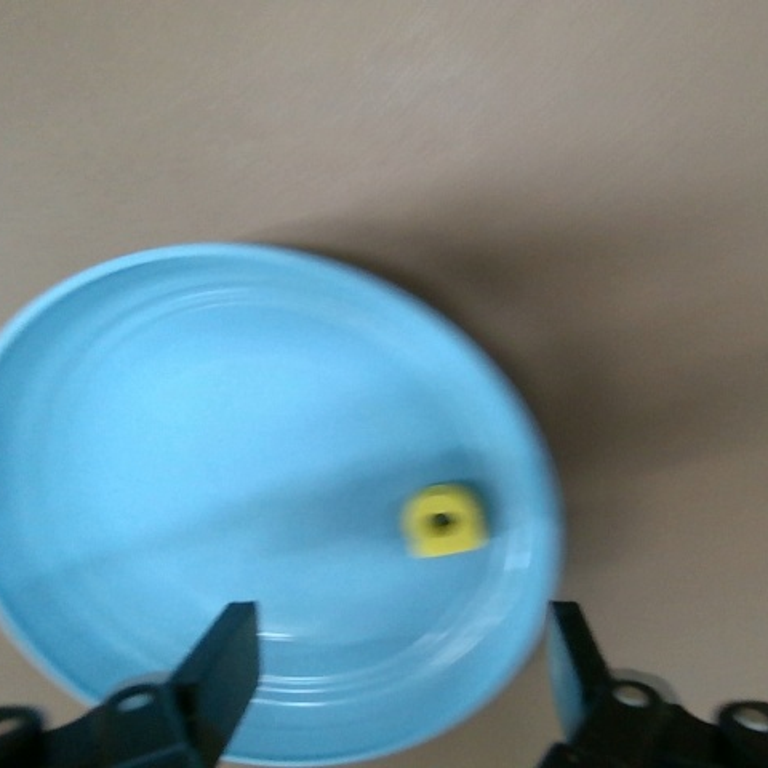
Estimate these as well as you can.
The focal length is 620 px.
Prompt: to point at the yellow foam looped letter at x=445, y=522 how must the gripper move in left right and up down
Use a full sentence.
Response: Aligning the claw with the yellow foam looped letter at x=445, y=522 in the gripper frame takes 1.1 cm right and 1.0 cm up.

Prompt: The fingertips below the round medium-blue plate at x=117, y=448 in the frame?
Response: Yes.

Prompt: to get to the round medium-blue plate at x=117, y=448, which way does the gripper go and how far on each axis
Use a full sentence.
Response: The displacement from the fingertips to the round medium-blue plate at x=117, y=448 in the end-effector frame is 10.6 cm left, 3.7 cm up and 5.9 cm forward.

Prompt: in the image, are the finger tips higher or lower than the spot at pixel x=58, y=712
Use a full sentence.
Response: The finger tips are higher in the image.

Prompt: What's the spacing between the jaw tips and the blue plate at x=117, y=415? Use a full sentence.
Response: The blue plate at x=117, y=415 sits 12.8 cm from the gripper's fingertips.

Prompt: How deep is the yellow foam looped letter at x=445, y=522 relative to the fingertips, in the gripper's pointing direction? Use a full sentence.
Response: The forward offset of the yellow foam looped letter at x=445, y=522 from the gripper's fingertips along the gripper's pointing direction is 5.8 cm.

